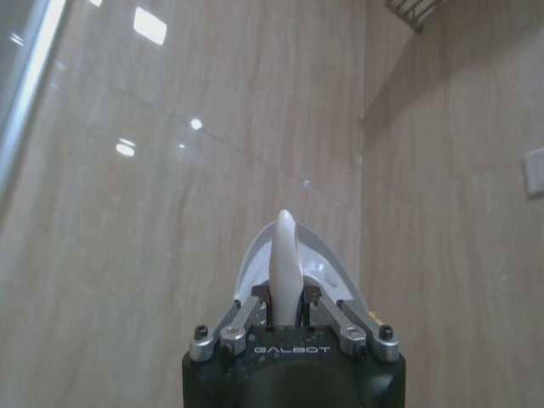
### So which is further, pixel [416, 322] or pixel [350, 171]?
pixel [350, 171]

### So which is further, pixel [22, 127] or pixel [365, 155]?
pixel [365, 155]

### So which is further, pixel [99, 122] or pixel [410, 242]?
pixel [410, 242]

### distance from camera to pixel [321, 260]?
66.7 cm

